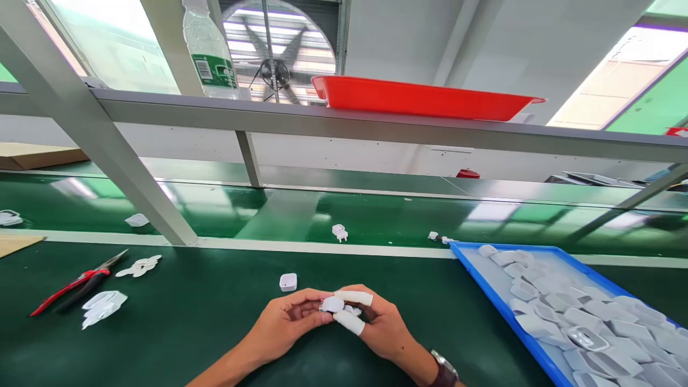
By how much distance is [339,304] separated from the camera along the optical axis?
271mm

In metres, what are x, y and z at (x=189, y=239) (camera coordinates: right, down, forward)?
(-0.441, 0.170, 0.477)

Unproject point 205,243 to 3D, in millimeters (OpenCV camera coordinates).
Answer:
(-396, 188, 481)

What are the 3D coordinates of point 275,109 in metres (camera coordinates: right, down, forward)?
(-0.109, -0.177, 0.266)

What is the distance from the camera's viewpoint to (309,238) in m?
0.531

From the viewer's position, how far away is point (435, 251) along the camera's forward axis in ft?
1.547

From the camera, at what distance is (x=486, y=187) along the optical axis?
8.190ft

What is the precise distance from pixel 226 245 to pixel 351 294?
0.391m

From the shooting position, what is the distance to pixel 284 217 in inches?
24.54

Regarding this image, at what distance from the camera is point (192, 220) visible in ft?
1.961

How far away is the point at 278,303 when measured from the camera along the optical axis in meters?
0.253

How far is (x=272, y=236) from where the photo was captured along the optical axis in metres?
0.531

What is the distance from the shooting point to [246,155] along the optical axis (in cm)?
72.5
